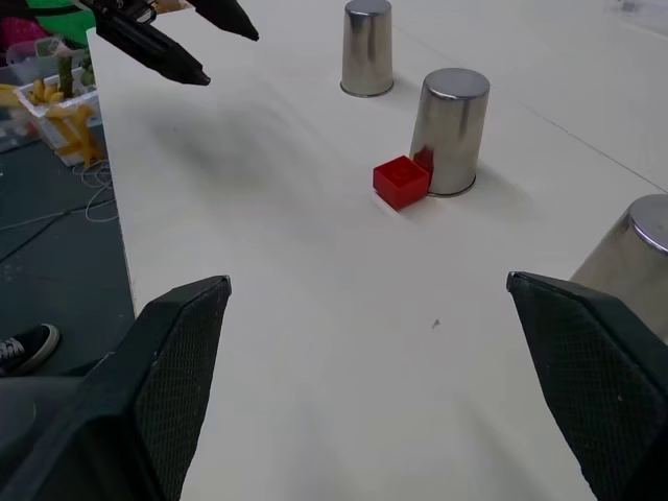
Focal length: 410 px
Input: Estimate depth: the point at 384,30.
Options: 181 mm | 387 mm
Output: 387 mm
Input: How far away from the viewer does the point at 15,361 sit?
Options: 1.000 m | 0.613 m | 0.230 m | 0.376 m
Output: 1.000 m
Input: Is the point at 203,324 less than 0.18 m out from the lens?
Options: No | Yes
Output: Yes
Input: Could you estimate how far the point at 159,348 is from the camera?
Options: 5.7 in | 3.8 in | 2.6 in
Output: 2.6 in
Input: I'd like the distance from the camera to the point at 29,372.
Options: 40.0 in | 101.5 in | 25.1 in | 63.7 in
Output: 40.0 in
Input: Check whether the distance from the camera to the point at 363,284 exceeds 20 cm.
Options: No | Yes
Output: Yes
